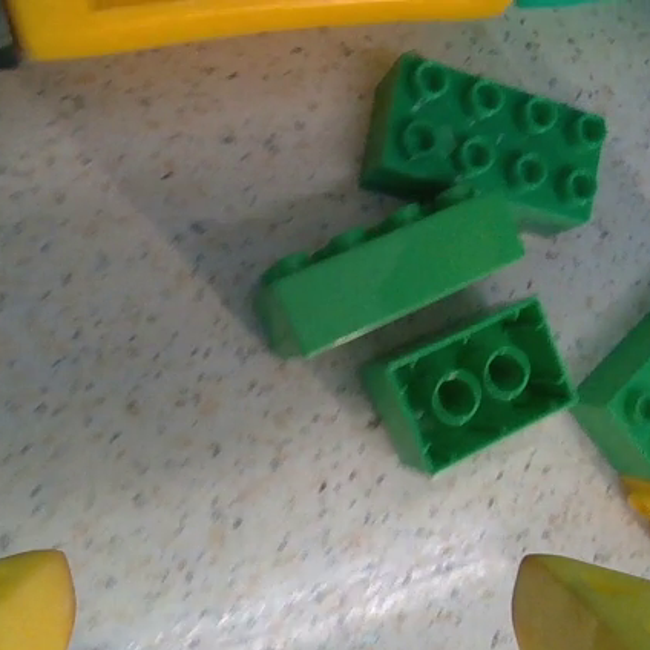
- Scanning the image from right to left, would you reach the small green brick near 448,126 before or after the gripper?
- Before
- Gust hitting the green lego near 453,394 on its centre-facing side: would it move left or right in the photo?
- Right
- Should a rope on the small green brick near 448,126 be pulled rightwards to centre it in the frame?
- No
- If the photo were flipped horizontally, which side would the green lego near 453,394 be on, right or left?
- Left
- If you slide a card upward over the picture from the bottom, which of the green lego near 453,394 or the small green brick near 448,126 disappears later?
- The small green brick
